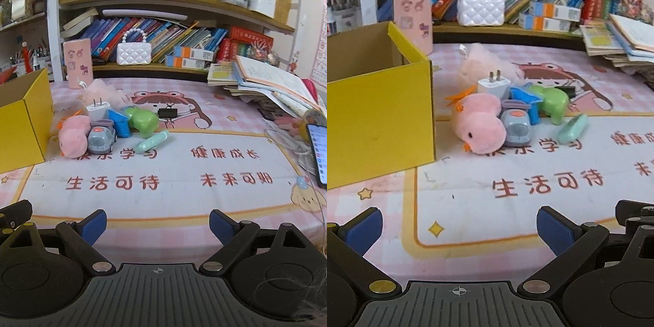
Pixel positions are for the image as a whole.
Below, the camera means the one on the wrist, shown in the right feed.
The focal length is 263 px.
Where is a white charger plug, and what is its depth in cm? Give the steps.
Position in the image: (493, 85)
Edge pixels: (481, 79), (510, 88)
Size in pixels = sqrt((510 - 481)**2 + (88 - 79)**2) = 30 px
True size ~ 4.1 cm
Depth = focal length * true size / size in pixels = 263 * 4.1 / 30 = 35.9 cm
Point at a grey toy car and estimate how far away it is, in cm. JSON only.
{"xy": [515, 126], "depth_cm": 29.6}
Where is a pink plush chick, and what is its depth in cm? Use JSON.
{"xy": [480, 125], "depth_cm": 28.0}
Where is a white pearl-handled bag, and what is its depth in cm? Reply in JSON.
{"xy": [481, 9], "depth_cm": 61.9}
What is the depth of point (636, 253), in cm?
6.5
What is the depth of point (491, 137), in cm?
27.9
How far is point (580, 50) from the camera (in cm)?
67.1
